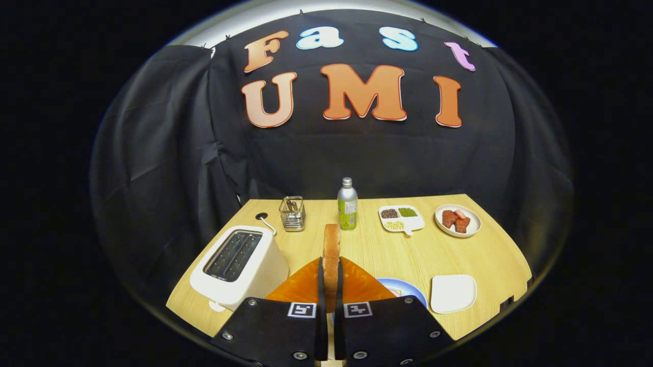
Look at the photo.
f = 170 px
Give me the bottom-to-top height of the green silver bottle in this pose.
about 19.1 cm
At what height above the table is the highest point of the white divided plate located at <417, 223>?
about 1.5 cm
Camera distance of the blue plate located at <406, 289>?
about 27.8 cm
